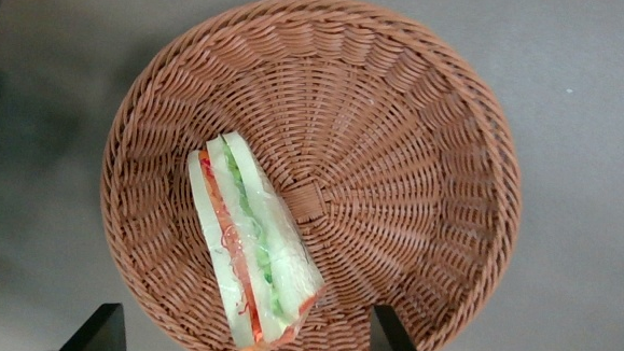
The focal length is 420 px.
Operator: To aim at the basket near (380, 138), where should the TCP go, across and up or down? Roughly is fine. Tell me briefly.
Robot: 88 mm right and 55 mm up in the gripper's frame.
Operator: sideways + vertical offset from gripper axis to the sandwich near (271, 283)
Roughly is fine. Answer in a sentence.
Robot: The sideways and vertical offset from the gripper's axis to the sandwich near (271, 283) is 6 mm right and 26 mm down.
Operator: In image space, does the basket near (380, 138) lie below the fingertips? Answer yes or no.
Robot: No.
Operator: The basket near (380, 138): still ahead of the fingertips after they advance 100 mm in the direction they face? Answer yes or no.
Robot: yes
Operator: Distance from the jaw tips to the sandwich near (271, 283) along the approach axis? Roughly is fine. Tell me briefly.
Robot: 84 mm ahead.
